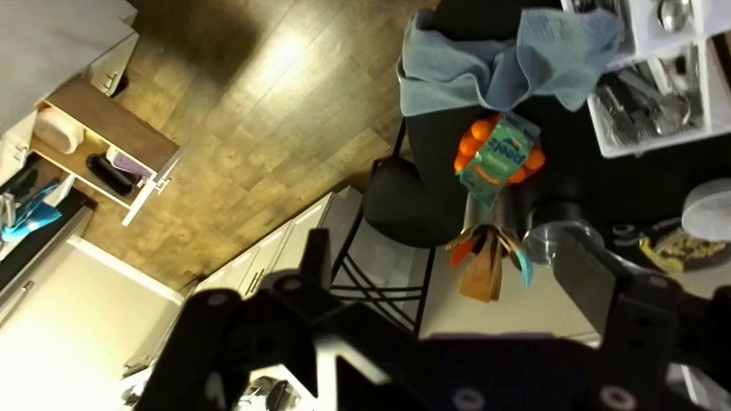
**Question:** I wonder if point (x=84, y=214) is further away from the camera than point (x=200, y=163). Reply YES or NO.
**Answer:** YES

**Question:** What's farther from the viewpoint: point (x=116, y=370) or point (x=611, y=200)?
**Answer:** Point (x=116, y=370)

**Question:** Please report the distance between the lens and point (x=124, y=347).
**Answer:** 392 cm

